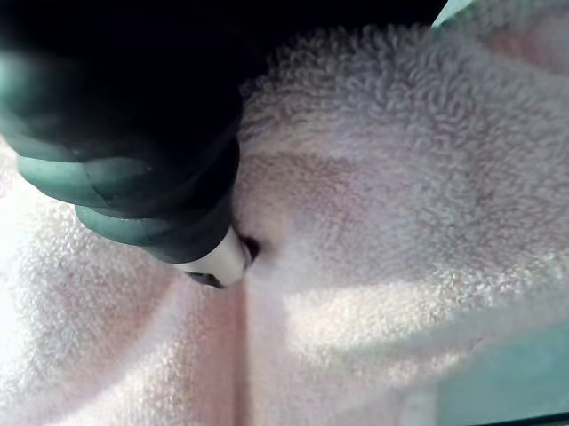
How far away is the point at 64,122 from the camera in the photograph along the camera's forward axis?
0.053 m

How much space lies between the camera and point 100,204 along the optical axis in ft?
0.229

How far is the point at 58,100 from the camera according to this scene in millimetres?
49

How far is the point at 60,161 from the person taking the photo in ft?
0.209

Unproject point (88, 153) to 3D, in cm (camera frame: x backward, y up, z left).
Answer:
(-6.1, 1.5, 4.2)

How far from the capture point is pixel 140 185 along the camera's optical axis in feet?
0.220

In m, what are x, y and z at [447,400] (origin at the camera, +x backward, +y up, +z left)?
(-0.140, -0.096, -0.092)

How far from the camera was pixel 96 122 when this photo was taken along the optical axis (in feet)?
0.177

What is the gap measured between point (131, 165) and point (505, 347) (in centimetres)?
17.4

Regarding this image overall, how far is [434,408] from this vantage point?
0.452ft

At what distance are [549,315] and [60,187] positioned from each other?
0.182 m

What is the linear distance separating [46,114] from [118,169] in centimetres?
1.7

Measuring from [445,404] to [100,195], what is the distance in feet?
0.608

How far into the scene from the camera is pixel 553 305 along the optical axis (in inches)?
4.18

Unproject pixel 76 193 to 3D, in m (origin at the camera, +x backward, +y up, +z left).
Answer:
(-0.068, 0.007, 0.051)

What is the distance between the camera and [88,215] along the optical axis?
0.071 meters
